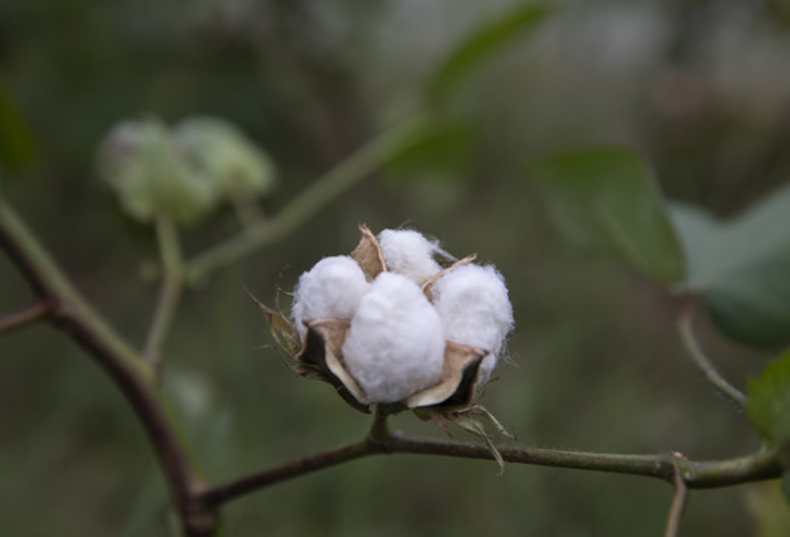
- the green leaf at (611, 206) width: 36 millimeters
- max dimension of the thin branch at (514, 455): 138 millimeters
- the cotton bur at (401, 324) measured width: 61 millimeters
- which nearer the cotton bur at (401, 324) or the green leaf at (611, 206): the cotton bur
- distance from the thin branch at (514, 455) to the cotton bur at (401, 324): 42 millimeters
